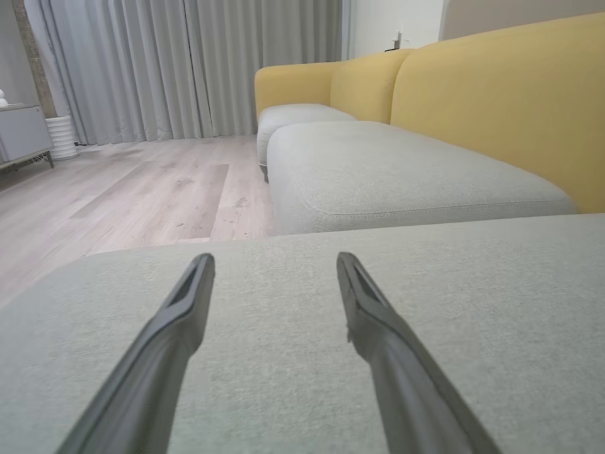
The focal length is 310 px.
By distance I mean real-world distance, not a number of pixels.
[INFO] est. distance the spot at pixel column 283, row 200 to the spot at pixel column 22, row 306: 58.3 centimetres
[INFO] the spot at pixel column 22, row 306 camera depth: 27.6 centimetres
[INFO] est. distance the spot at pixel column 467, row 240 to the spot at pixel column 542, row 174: 55.4 centimetres
